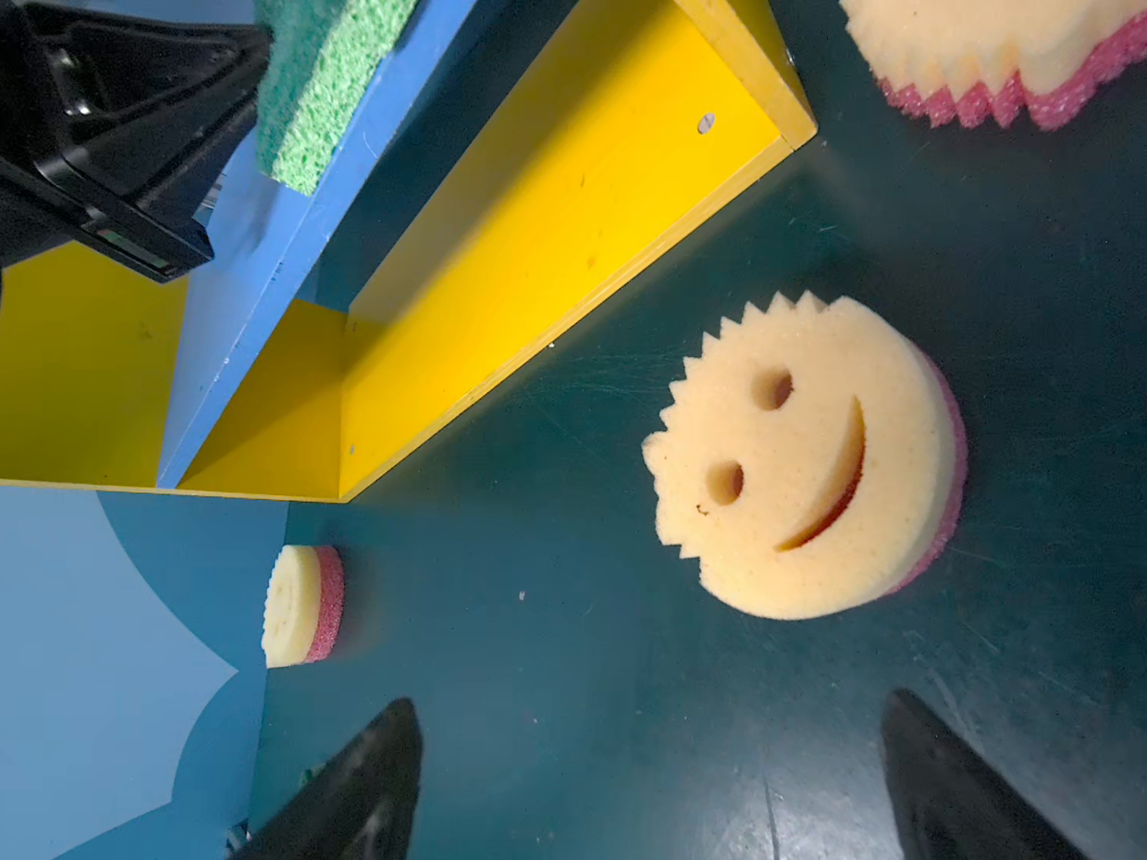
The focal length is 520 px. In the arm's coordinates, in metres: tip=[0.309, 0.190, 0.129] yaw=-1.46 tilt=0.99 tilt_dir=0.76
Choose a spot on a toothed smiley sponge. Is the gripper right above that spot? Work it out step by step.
Toothed smiley sponge: at (807, 451)
Going straight down, the gripper lands at: (866, 646)
Gap right in the image ≈ 0.002 m
Gap up in the image ≈ 0.058 m
Image right, in the arm's axes = (cos(yaw), sin(yaw)) = (cos(-1.46), sin(-1.46)) = (0.111, -0.994)
Image up, in the arm's axes = (-sin(yaw), cos(yaw)) = (0.994, 0.111)
Move = gap right × image right + gap up × image up = 0.002 × (0.111, -0.994) + 0.058 × (0.994, 0.111) = (0.058, 0.004) m
Goal = tip + move = (0.309, 0.190) + (0.058, 0.004) = (0.367, 0.194) m
Distance to move = √(0.058² + 0.004²) = 0.058 m
Lined up (within 0.02 m)? 0.058 ≥ 0.02, so no
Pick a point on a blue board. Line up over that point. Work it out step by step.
Blue board: at (271, 226)
Going straight down, the gripper lands at: (866, 646)
Gap right in the image ≈ -0.214 m
Gap up in the image ≈ 0.178 m
Image right, in the arm's axes = (cos(yaw), sin(yaw)) = (cos(-1.46), sin(-1.46)) = (0.111, -0.994)
Image up, in the arm's axes = (-sin(yaw), cos(yaw)) = (0.994, 0.111)
Move = gap right × image right + gap up × image up = -0.214 × (0.111, -0.994) + 0.178 × (0.994, 0.111) = (0.153, 0.232) m
Goal = tip + move = (0.309, 0.190) + (0.153, 0.232) = (0.462, 0.422) m
Distance to move = √(0.153² + 0.232²) = 0.278 m
Lined up to begin with (within 0.02 m)? 0.278 ≥ 0.02, so no
